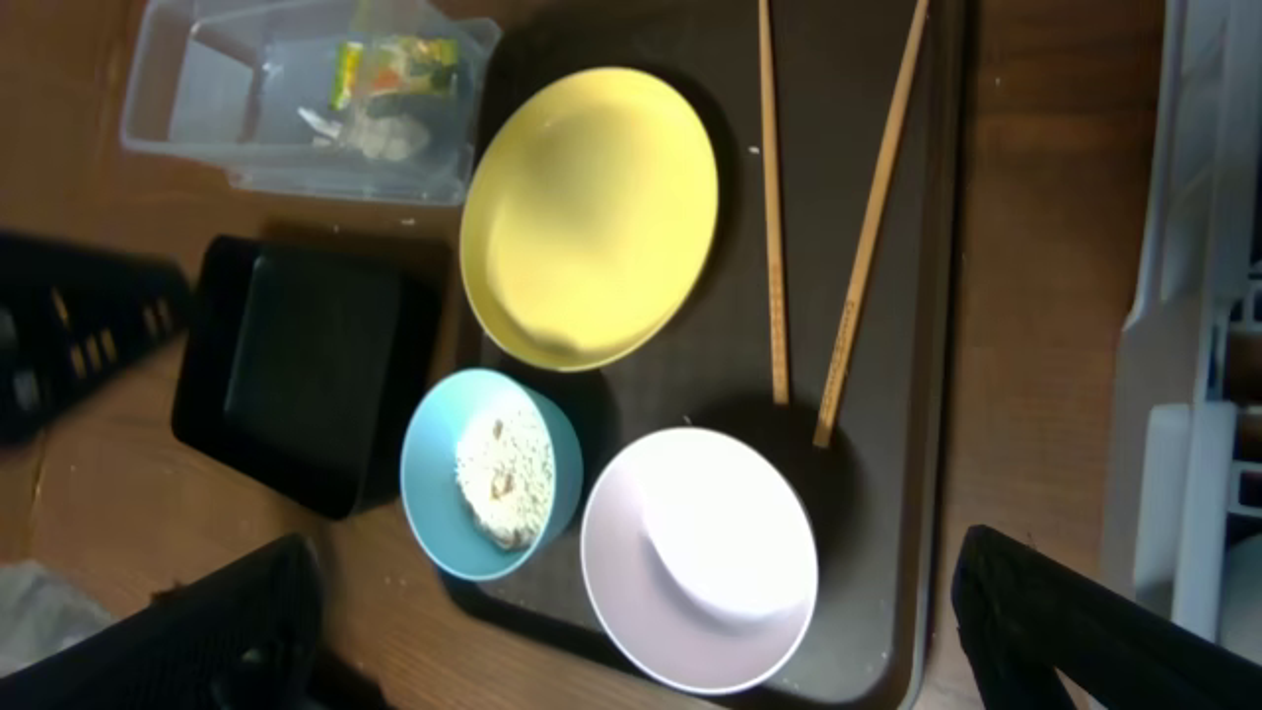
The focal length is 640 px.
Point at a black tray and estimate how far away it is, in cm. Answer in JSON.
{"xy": [695, 377], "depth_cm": 35.3}
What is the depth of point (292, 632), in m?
0.088
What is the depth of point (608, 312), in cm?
38.5
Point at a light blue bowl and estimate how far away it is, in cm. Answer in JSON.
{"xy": [462, 551], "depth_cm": 39.2}
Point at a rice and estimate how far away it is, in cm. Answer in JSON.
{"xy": [505, 474], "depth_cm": 39.9}
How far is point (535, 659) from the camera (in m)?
0.389
